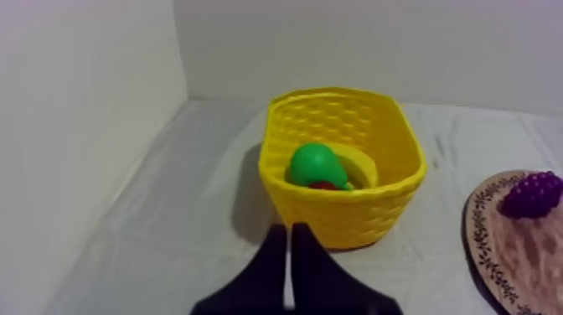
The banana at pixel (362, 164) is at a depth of 46.6 centimeters.
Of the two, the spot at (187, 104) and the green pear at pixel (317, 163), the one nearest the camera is the green pear at pixel (317, 163).
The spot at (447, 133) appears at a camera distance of 56.1 centimeters.
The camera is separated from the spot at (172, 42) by 65.4 centimeters.
